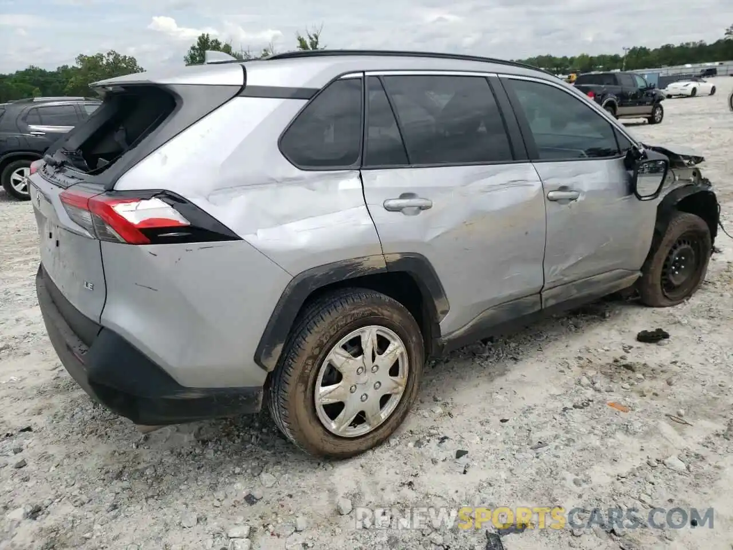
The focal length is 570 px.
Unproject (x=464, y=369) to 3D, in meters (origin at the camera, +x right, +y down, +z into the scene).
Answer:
(0.61, 0.59, 3.56)

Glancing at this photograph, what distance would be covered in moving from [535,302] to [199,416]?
1974 mm

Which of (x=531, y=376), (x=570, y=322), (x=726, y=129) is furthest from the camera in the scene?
(x=726, y=129)

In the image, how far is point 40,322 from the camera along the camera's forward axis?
4402mm

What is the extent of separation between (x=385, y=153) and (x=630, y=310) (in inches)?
106

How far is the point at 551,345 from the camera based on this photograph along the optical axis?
3826mm

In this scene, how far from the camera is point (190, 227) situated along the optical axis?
206 cm

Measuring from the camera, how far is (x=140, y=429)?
2.59 m

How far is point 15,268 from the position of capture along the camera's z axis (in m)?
5.96

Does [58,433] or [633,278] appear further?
[633,278]

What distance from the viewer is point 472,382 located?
11.1ft

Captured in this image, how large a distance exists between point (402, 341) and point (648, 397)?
4.94ft

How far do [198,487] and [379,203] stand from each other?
150 centimetres

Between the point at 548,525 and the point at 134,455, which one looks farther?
the point at 134,455

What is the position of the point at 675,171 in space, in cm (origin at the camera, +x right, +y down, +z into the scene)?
(216, -72, 400)

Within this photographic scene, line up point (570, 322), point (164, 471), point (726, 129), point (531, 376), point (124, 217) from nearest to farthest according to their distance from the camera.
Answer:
point (124, 217) → point (164, 471) → point (531, 376) → point (570, 322) → point (726, 129)

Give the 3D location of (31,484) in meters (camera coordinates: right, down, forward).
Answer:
(-1.52, 0.95, 2.60)

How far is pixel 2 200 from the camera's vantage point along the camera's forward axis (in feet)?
33.5

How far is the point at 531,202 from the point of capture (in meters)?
3.06

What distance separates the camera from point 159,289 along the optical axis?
2.06m

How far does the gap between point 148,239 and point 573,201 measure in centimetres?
233

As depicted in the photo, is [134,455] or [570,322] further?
[570,322]

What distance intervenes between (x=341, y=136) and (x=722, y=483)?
2.24m
